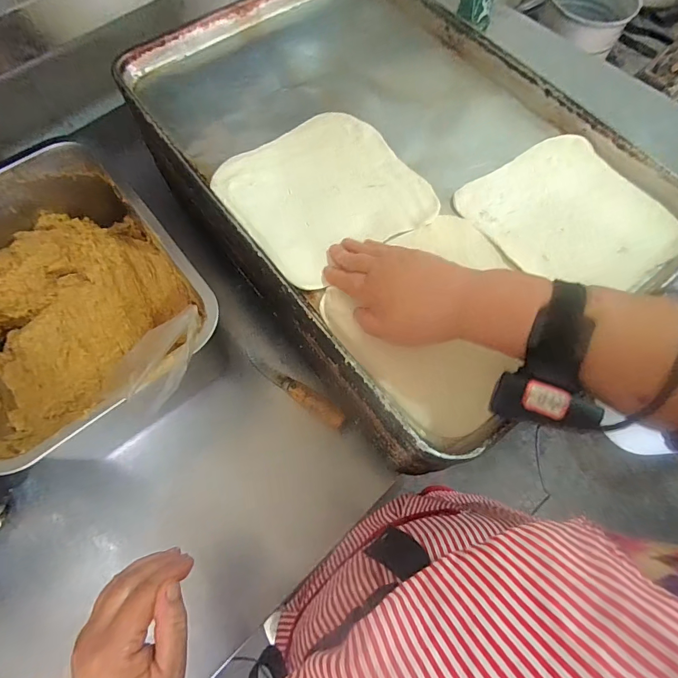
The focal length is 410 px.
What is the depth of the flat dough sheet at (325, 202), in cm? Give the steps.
Edges: (251, 237), (392, 150)
Actual size ≈ 18.2 cm
Apparent size = √((392 − 251)² + (237 − 150)²) = 166 px
Distance from the camera = focal length × actual size / apparent size = 410 × 18.2 / 166 = 45.0 cm
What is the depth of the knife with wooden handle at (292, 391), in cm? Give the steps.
Edges: (246, 352), (344, 424)
Actual size ≈ 15.8 cm
Apparent size = √((344 − 246)² + (424 − 352)²) = 122 px
Distance from the camera = focal length × actual size / apparent size = 410 × 15.8 / 122 = 53.1 cm
